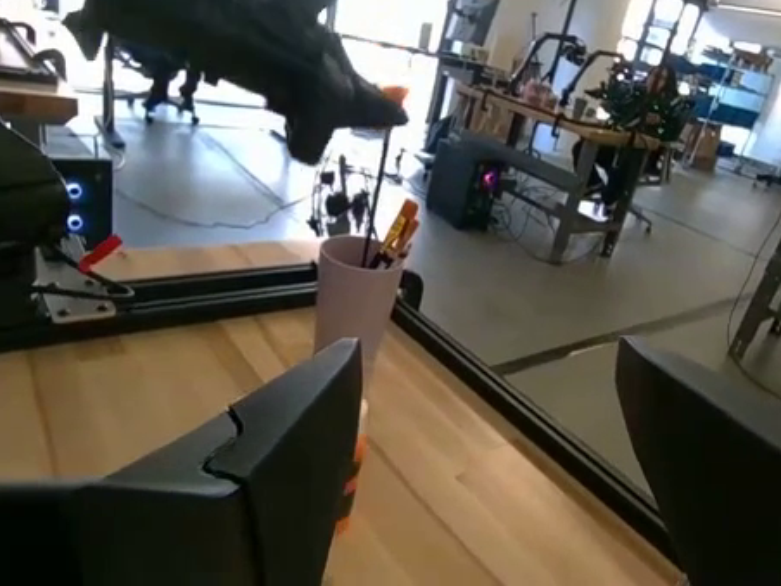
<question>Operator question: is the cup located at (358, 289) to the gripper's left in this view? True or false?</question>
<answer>true</answer>
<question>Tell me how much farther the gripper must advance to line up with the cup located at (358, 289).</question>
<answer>About 35.0 cm.</answer>
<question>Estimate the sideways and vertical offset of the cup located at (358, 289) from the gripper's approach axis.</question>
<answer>Left by 9.0 cm and down by 13.0 cm.</answer>
